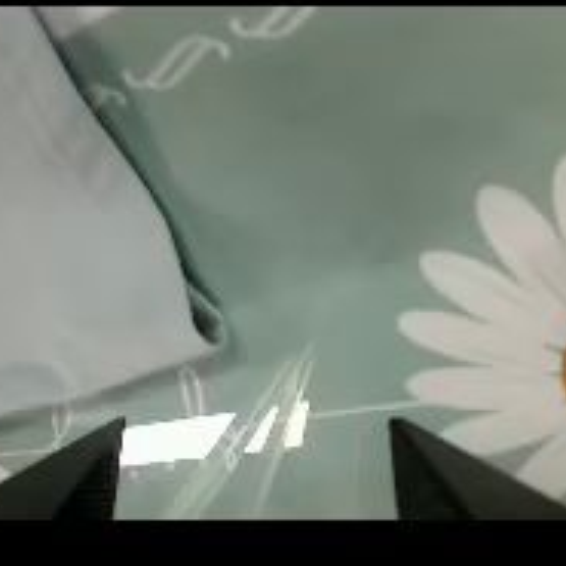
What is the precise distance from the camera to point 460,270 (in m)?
0.189

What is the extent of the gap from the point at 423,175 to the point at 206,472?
142 millimetres

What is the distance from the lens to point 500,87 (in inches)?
6.52

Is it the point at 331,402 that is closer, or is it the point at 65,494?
the point at 65,494

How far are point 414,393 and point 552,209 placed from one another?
2.69 inches

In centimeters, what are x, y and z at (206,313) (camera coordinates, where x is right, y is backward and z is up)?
(-2.5, -22.5, -1.0)

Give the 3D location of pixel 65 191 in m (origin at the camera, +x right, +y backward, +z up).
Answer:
(-0.069, -0.222, 0.029)

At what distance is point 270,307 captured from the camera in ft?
0.705

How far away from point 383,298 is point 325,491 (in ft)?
0.269

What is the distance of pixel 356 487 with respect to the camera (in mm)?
238

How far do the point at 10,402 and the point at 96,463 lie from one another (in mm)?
138

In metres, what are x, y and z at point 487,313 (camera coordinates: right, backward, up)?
(0.055, -0.192, -0.008)

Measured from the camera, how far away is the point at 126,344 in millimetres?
243

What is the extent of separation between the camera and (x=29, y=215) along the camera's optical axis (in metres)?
0.232

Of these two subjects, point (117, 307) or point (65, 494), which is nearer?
point (65, 494)

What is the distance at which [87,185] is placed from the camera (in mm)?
218

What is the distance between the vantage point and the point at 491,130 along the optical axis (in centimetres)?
17.0

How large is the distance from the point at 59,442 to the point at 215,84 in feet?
0.560

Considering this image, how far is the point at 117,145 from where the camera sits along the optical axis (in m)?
0.209

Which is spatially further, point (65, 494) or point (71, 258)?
point (71, 258)

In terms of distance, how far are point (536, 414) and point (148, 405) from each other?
5.23 inches
